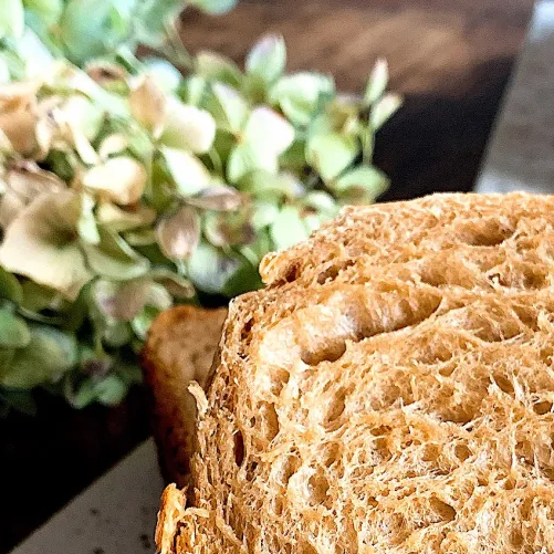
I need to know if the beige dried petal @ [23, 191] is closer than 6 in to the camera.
no

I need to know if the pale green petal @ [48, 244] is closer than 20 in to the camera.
yes

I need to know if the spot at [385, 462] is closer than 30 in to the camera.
yes

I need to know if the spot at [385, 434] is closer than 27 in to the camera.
yes

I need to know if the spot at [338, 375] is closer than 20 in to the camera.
yes

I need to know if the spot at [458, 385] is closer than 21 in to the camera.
yes

